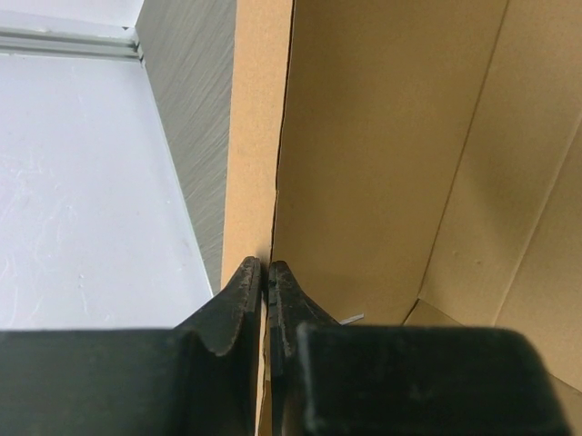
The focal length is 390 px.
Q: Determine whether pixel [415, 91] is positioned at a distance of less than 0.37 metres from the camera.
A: yes
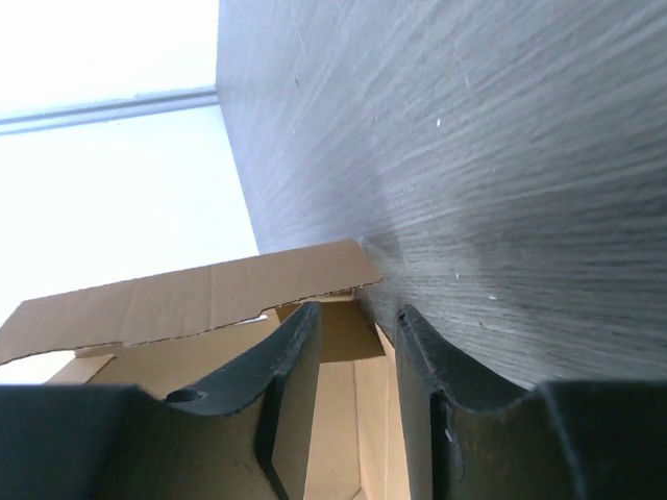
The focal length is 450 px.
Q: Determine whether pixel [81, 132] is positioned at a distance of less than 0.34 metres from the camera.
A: no
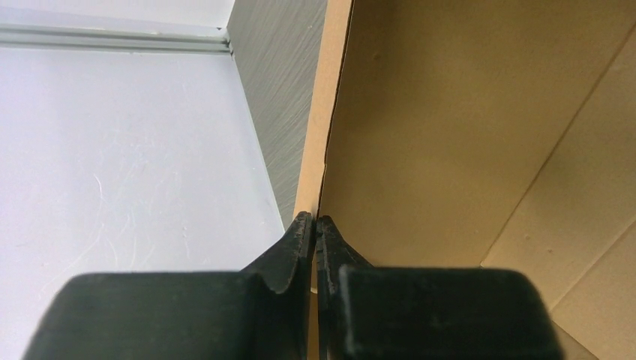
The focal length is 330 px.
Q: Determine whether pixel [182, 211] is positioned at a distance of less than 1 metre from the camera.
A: yes
